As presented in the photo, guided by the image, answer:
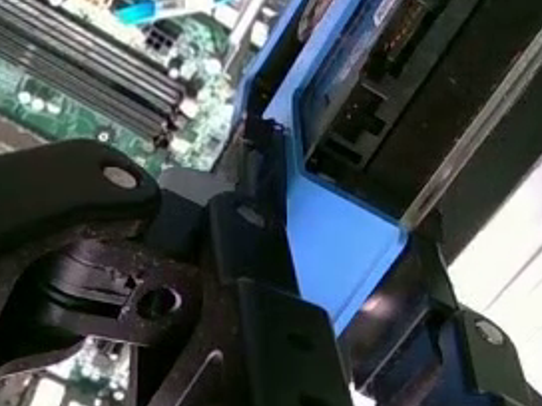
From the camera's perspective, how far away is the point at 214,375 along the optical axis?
0.297ft

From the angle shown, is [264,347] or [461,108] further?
[461,108]

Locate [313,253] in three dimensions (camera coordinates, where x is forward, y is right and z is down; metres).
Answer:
(0.144, 0.008, 0.009)

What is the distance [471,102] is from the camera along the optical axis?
5.78 inches

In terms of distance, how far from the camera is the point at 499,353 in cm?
11.7

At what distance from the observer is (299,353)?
0.088 m

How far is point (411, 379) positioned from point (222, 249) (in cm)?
3.9

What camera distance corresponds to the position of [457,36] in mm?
144

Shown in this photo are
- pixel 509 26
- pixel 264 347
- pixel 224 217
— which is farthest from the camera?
pixel 509 26

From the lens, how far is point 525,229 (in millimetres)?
460

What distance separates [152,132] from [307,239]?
282 millimetres

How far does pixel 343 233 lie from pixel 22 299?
0.063 metres

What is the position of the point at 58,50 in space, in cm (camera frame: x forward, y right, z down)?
(39.7, -10.5, -7.5)

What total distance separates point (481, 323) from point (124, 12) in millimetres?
269

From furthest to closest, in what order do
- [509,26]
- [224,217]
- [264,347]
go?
1. [509,26]
2. [224,217]
3. [264,347]

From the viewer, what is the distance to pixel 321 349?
90 mm

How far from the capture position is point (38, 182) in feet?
0.324

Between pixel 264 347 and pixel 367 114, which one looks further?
pixel 367 114

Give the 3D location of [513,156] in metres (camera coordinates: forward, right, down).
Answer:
(0.253, 0.078, -0.015)

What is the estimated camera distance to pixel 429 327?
124 mm

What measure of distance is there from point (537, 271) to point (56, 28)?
30.5 cm

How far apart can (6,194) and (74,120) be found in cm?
33.6

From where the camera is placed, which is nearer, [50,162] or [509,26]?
[50,162]
